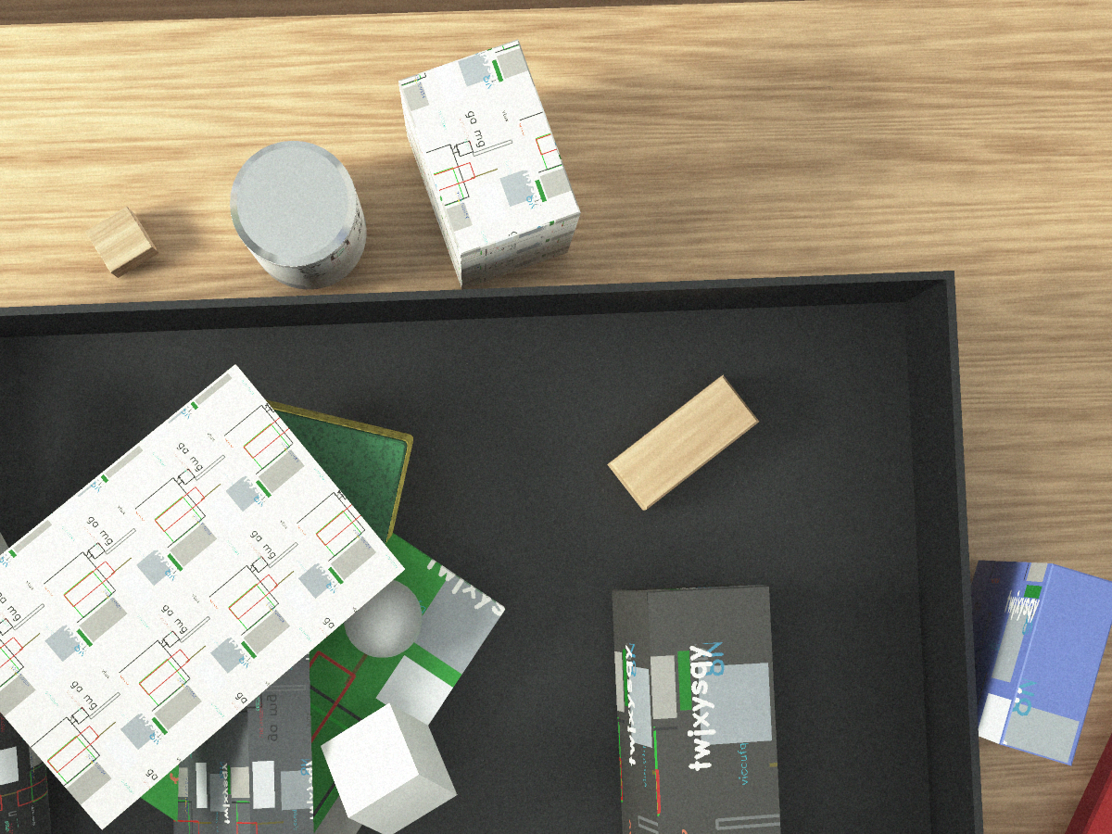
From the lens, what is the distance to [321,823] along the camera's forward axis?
49.26 inches

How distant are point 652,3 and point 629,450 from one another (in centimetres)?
91.2

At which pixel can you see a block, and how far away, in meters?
(683, 443), 1.275 meters

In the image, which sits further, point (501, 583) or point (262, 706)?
point (501, 583)

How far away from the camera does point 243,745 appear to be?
1.19 m

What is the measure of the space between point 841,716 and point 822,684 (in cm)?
2.2

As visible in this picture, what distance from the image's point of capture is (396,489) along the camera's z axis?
4.024ft

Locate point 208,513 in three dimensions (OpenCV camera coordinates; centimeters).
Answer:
(-18.1, 5.0, 118.0)

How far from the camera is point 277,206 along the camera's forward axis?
1184mm

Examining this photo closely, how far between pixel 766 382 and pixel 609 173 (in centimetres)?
15.1

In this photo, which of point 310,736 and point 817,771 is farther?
point 817,771

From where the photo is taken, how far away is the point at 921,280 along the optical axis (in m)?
1.20

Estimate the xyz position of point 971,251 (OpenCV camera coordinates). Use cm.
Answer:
(24.1, -9.6, 131.9)

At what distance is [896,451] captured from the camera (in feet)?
4.29

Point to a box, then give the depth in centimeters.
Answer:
[489,163], 114.7 centimeters

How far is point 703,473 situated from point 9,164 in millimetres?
435

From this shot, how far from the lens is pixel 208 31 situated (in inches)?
51.57

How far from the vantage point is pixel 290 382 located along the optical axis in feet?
4.26

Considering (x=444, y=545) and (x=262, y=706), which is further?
(x=444, y=545)
